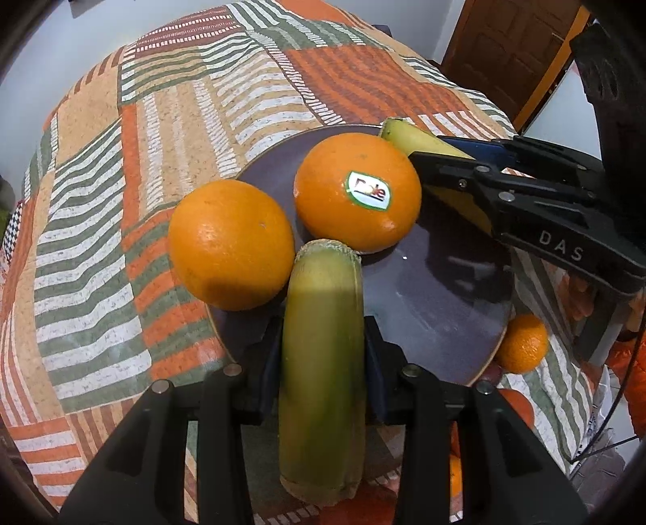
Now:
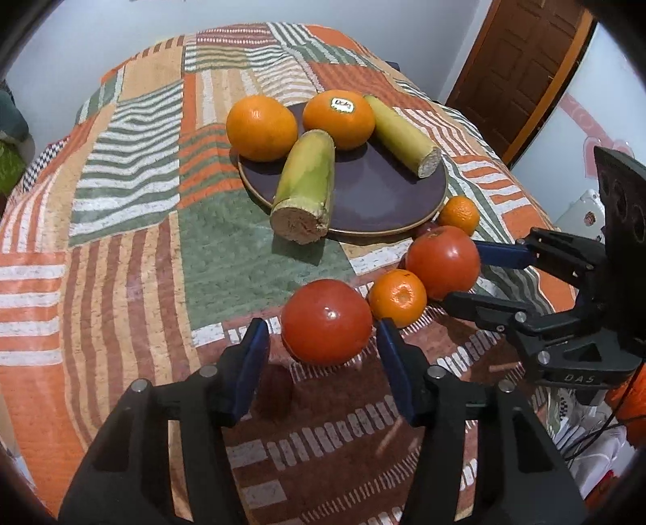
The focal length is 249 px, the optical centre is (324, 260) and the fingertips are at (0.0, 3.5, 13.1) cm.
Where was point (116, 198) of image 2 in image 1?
[82, 347]
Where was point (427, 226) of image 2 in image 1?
[486, 379]
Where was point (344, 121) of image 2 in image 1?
[373, 222]
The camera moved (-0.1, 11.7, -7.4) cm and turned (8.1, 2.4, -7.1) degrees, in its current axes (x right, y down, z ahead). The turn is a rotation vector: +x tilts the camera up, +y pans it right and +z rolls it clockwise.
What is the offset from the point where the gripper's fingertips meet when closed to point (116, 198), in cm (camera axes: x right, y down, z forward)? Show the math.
Match in image 1: (82, 347)
Lens distortion: too large to triangulate
Depth ≈ 16.7 cm
Right of the camera ≈ -19.5 cm
Down from the camera ≈ -5.8 cm
Offset = (right, down, depth) - fingertips = (-19.5, -5.8, 16.7) - (0.0, 3.5, 13.1) = (-19.5, -9.3, 3.6) cm
Is that point where the fingertips would close? no
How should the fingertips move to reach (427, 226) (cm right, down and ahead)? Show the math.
Match in image 1: (486, 379)
Lens distortion: too large to triangulate
Depth ≈ 17.5 cm
Right of the camera ≈ 7.8 cm
Down from the camera ≈ -2.5 cm
Offset = (right, down, depth) - fingertips = (7.8, -2.5, 17.5) - (0.0, 3.5, 13.1) = (7.8, -6.0, 4.4) cm
Is that point where the fingertips would close? no
